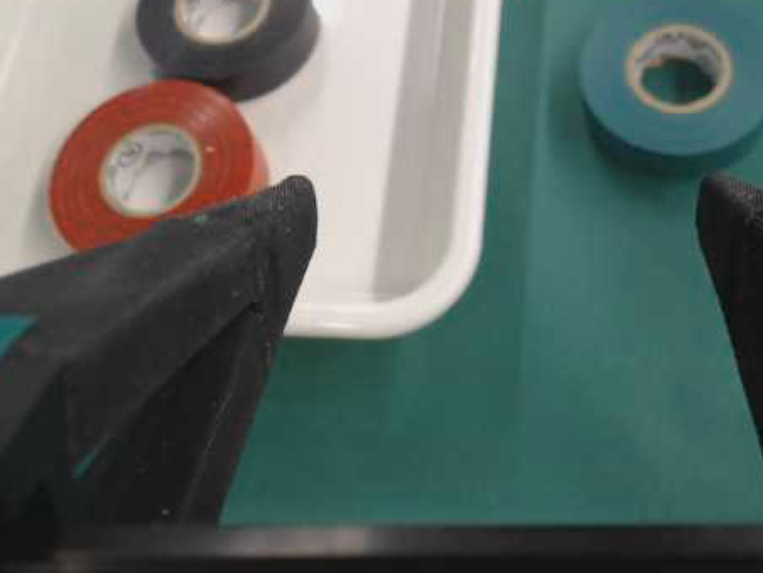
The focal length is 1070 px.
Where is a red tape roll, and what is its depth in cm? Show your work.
Location: (167, 149)
Endpoints: (49, 193), (244, 122)
Span in pixels = √((244 − 49)² + (193 − 122)²) = 208 px
True span ≈ 7.2 cm
Distance = focal length × true span ÷ span in pixels = 1070 × 7.2 ÷ 208 = 37.0 cm
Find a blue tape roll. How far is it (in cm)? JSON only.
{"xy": [643, 129], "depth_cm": 37.8}
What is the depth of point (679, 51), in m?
0.407
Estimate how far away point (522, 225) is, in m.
0.381
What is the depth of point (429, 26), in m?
0.427
